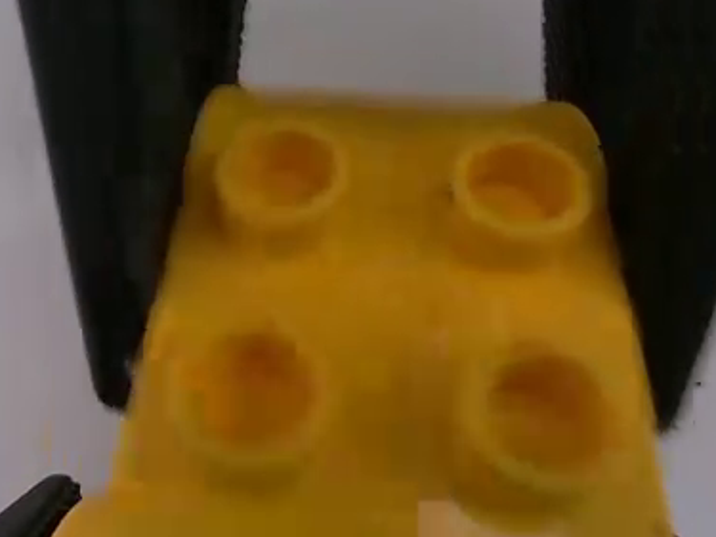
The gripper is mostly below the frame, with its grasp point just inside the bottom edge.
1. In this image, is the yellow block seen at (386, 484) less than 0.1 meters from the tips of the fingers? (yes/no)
yes
